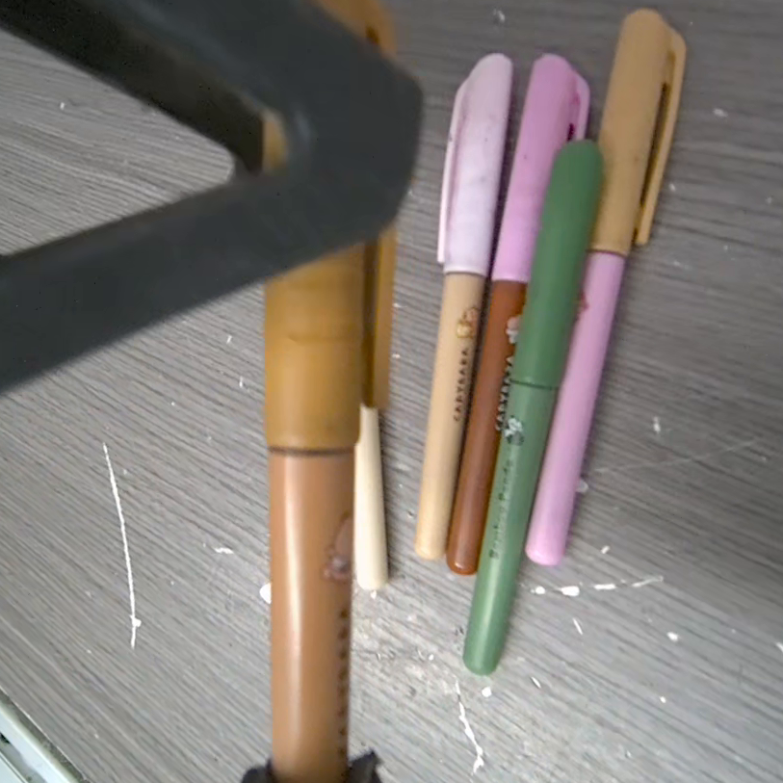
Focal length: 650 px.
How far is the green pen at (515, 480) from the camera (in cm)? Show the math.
Physical span ~ 13.7 cm
Edges: (477, 674), (582, 142)
Apparent span = sqrt((582 - 477)**2 + (674 - 142)**2) = 542 px
Distance from the camera = focal length * physical span / apparent span = 650 * 13.7 / 542 = 16.4 cm
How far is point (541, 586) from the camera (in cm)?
18.7
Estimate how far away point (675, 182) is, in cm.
17.1
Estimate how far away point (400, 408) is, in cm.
20.8
